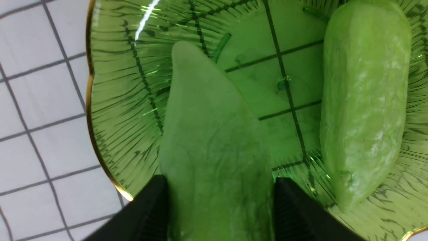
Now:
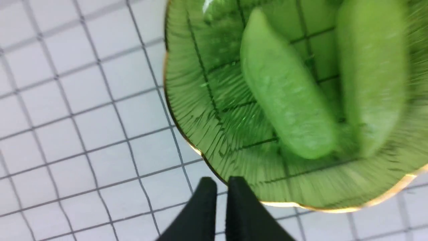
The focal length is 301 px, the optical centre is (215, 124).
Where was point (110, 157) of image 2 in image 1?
[28, 202]
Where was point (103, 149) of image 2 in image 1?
[18, 192]
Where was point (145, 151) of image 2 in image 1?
[74, 195]
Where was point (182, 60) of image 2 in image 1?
[116, 84]
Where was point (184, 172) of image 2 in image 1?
hidden
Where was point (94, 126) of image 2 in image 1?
[2, 163]
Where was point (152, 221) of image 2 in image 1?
out of view
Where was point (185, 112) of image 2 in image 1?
[122, 155]
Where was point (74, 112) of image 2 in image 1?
out of view
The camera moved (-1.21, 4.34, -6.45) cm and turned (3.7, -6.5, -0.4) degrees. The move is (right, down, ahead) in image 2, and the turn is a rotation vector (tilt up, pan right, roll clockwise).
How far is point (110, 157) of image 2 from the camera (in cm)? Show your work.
Match in image 1: (28, 202)
Lens distortion: small
Without the rotation = (28, 202) rotated by (-3.7, 6.5, 0.4) degrees = (69, 217)
Disparity in y = 217 - 157 = 60 px
Pixels from centre = 217 - 124 = 93 px
Depth = (focal length * move down - pixels from centre * move ahead) / disparity = (301 * 4.34 - 93 * (-6.45)) / 60 = (1306.34 - (-599.85)) / 60 = 1906.19 / 60 = 31.8 cm
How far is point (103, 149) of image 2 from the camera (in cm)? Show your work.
Match in image 1: (18, 192)
Lens distortion: small
Without the rotation = (18, 192) rotated by (-3.7, 6.5, 0.4) degrees = (60, 206)
Disparity in y = 206 - 149 = 57 px
Pixels from centre = 206 - 124 = 82 px
Depth = (focal length * move down - pixels from centre * move ahead) / disparity = (301 * 4.34 - 82 * (-6.45)) / 57 = (1306.34 - (-528.9)) / 57 = 1835.24 / 57 = 32.2 cm
